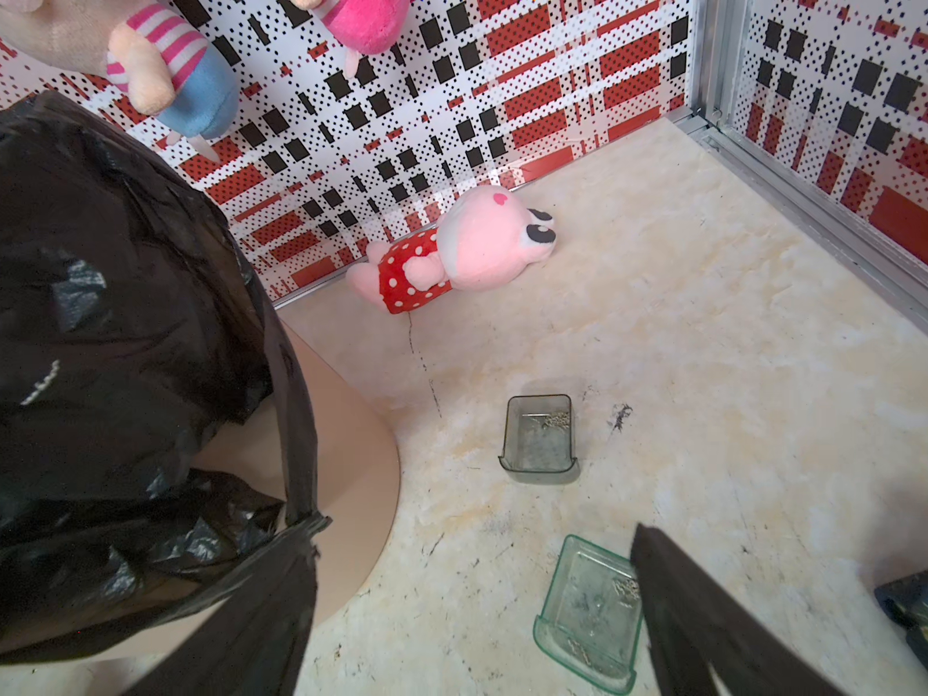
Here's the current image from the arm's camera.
To center the pink plush at x=491, y=235 on the gripper's axis, what sideways and vertical motion is required? Answer in a sentence.
I'd say 1.6 centimeters to the right and 1.1 centimeters up.

Along the gripper's forward direction, how far do the fingertips have left to the pink plush at x=491, y=235? Tell me briefly.
Around 29.4 centimeters to go.

